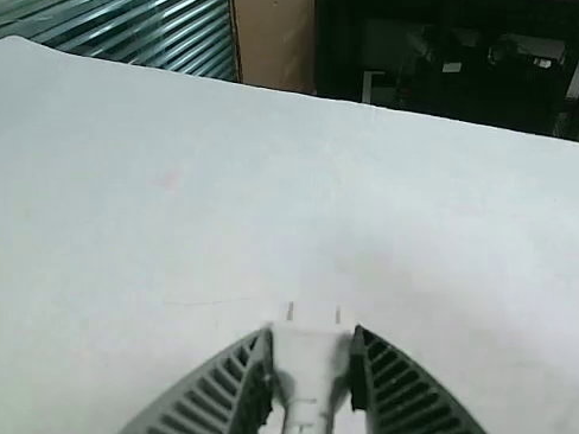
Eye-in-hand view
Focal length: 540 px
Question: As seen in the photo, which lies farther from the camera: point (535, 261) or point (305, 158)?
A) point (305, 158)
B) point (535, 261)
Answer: A)

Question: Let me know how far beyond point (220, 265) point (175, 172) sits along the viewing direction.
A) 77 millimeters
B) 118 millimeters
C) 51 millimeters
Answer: C)

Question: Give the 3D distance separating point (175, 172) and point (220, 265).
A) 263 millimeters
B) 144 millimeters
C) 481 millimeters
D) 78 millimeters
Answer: D)

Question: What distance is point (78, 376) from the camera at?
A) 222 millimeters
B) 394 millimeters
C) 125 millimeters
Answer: A)

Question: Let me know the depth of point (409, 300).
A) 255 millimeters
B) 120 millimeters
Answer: A)

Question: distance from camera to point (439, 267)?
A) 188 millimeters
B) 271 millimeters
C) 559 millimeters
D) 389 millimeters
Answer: B)

